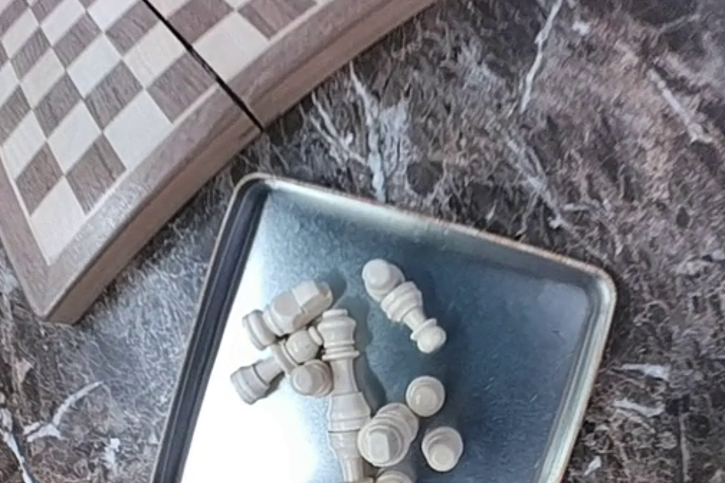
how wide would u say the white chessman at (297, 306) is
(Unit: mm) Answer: Probably around 16mm.
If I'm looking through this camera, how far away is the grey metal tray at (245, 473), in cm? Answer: It's about 20.6cm away.
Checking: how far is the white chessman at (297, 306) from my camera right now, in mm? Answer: Estimated at 197mm.
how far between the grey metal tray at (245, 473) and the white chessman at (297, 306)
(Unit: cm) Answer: Looks like 8.0cm.
